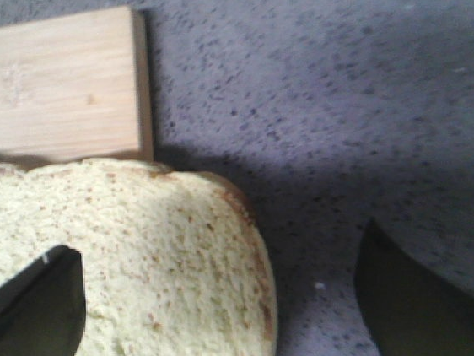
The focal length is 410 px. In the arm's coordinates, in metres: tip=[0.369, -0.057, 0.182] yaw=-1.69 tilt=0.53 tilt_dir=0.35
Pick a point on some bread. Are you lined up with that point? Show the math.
Bread: pixel (180, 290)
Where the gripper would land: (245, 255)
Gap right in the image ≈ -0.026 m
Gap up in the image ≈ -0.013 m
Image right, in the arm's axes = (cos(yaw), sin(yaw)) = (cos(-1.69), sin(-1.69)) = (-0.119, -0.993)
Image up, in the arm's axes = (-sin(yaw), cos(yaw)) = (0.993, -0.119)
Move = gap right × image right + gap up × image up = -0.026 × (-0.119, -0.993) + (-0.013) × (0.993, -0.119) = (-0.010, 0.027) m
New position = tip + move = (0.369, -0.057) + (-0.010, 0.027) = (0.359, -0.030) m
Distance to move = √((-0.010)² + 0.027²) = 0.029 m
Lined up (within 0.02 m)? 0.029 ≥ 0.02, so no
